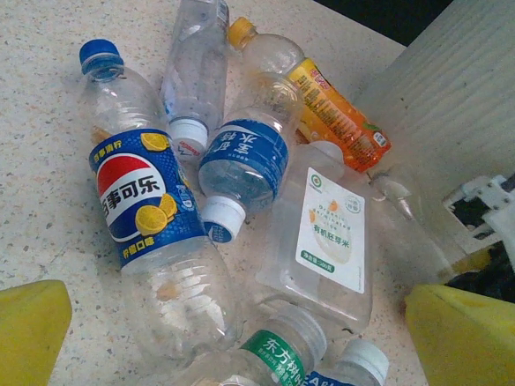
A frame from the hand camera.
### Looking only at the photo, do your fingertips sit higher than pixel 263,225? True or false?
false

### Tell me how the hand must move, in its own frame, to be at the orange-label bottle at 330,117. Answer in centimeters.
right 9.1 cm, down 3.2 cm and forward 26.4 cm

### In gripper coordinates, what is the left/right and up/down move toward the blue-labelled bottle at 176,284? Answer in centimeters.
left 3.4 cm and down 6.8 cm

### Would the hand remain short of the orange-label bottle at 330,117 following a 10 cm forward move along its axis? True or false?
true

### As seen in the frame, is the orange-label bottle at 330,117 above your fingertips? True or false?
true

